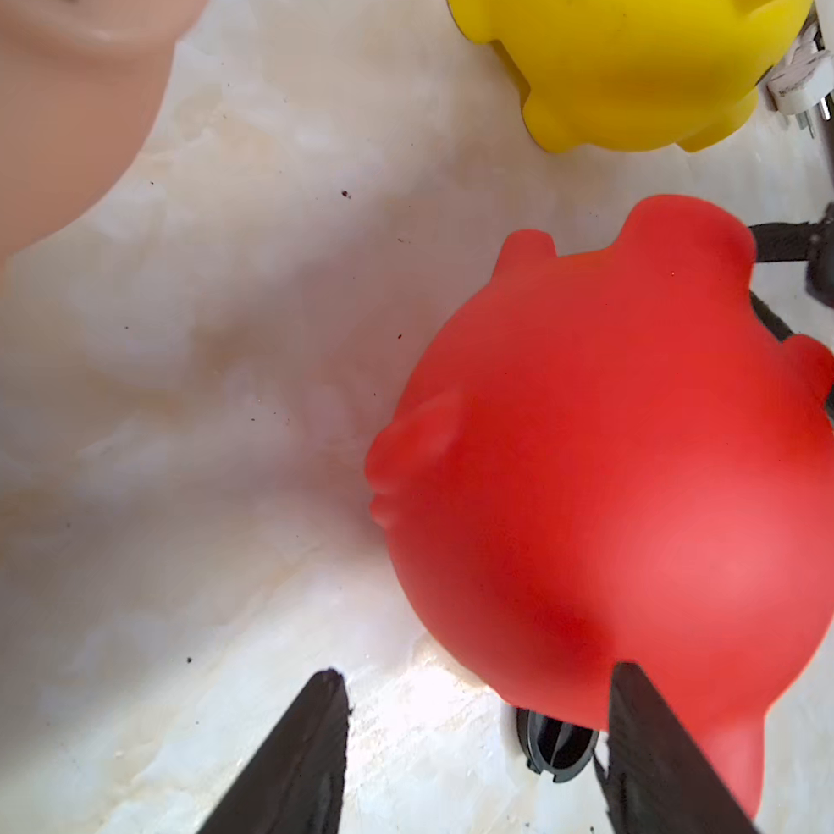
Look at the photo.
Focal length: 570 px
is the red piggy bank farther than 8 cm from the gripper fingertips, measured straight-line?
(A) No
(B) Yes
A
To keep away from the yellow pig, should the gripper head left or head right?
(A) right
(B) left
B
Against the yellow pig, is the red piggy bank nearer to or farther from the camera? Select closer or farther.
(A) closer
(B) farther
A
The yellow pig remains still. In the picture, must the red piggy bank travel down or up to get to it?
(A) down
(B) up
B
